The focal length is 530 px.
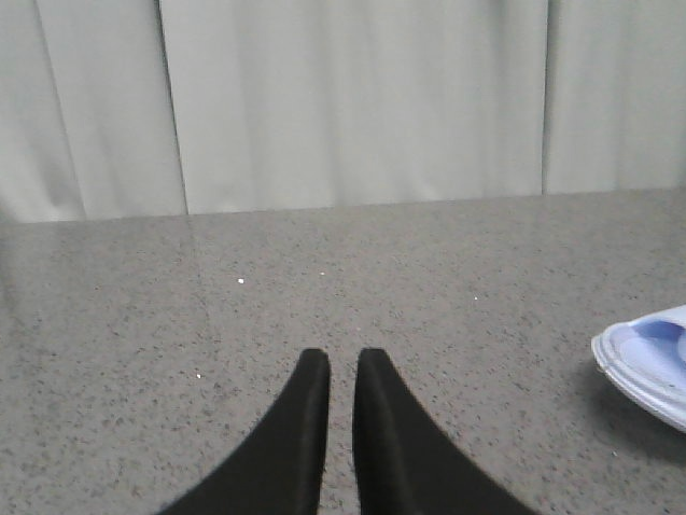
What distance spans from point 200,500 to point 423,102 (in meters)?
0.59

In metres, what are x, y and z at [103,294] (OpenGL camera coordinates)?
(-0.207, -0.032, -0.466)

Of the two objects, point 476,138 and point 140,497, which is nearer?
point 140,497

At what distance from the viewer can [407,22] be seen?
0.57m

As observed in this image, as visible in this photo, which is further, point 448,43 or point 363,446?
point 448,43

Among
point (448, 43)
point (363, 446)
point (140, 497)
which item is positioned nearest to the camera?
point (363, 446)

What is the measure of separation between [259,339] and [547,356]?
198 mm

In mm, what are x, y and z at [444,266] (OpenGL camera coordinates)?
(93, -8, -485)

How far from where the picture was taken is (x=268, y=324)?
1.333 feet

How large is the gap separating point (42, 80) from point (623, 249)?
615 mm

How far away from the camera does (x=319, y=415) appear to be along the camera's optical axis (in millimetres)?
86

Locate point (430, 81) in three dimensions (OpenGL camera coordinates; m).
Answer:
(0.099, 0.200, -0.597)

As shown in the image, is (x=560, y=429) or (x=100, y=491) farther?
(x=560, y=429)

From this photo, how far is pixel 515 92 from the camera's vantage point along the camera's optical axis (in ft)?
2.00

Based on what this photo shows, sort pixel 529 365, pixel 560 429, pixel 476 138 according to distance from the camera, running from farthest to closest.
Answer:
pixel 476 138
pixel 529 365
pixel 560 429

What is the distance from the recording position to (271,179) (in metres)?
0.63

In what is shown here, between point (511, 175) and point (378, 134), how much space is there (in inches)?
6.84

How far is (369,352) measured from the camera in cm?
11.1

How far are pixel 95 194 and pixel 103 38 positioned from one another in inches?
6.95

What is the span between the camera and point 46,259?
54.4 cm

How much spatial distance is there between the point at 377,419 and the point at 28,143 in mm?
639

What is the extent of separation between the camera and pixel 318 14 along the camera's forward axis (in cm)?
56.7

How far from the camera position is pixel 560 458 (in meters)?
0.27
